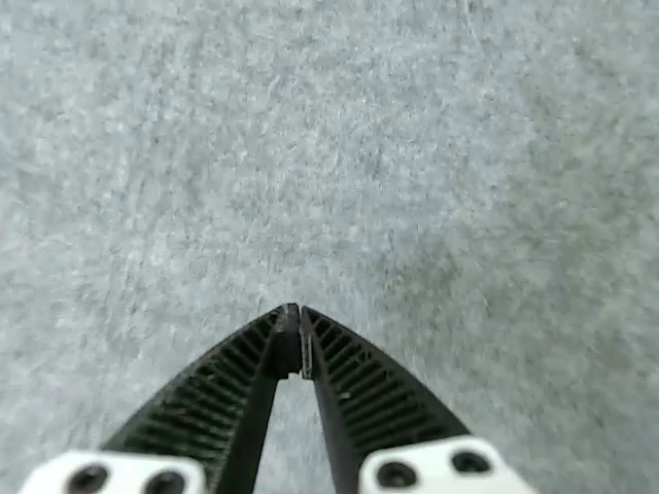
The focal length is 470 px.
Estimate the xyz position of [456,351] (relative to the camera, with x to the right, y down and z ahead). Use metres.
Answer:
(0.053, 0.043, 0.181)

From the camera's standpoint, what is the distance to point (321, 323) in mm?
117

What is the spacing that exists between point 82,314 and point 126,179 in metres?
0.058

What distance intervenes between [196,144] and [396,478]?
156mm

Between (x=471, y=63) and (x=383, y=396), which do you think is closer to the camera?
(x=383, y=396)

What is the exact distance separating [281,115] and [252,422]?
0.131 m

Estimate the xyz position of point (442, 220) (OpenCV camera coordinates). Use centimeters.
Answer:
(4.9, -0.8, 18.6)

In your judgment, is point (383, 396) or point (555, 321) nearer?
point (383, 396)

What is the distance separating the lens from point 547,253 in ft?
0.598

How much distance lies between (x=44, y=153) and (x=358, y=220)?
5.32 inches

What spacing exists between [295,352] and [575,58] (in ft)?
0.538

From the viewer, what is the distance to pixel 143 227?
0.192 m

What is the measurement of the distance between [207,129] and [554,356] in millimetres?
163

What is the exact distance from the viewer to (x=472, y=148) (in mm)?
187

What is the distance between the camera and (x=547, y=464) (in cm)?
17.6

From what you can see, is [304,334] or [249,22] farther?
[249,22]

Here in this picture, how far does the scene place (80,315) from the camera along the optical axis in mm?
192

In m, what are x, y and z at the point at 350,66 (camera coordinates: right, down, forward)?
(0.013, -0.071, 0.193)

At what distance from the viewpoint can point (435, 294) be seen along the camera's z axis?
18.3 cm

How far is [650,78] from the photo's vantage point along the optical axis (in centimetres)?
18.5

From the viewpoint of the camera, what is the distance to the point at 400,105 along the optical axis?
0.624 ft
